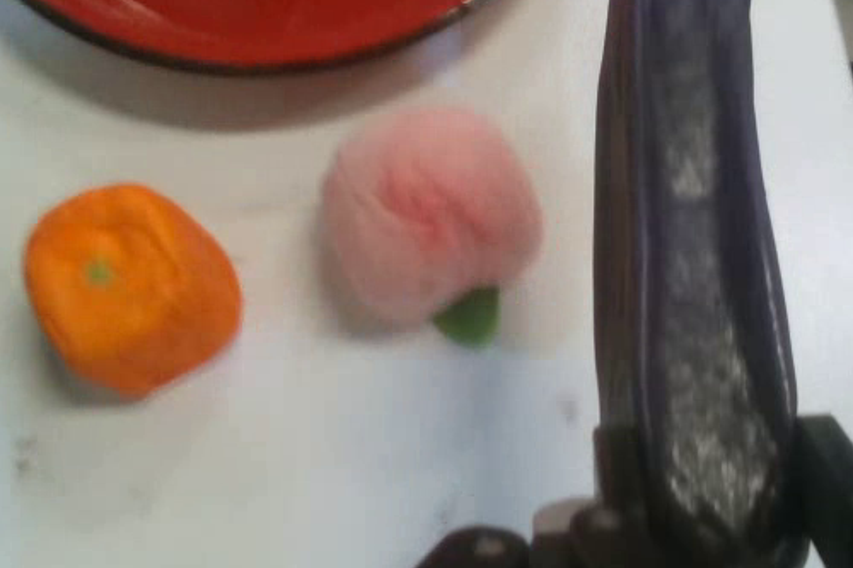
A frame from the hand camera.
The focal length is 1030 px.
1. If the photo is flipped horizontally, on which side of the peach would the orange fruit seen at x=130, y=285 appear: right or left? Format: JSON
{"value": "right"}
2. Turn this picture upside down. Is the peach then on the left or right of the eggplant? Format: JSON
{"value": "right"}
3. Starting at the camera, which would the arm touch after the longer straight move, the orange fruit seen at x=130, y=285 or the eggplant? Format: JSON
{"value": "the orange fruit"}
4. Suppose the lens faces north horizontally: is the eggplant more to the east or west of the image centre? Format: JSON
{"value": "east"}
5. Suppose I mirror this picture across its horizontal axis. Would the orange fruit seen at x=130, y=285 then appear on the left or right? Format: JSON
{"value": "left"}
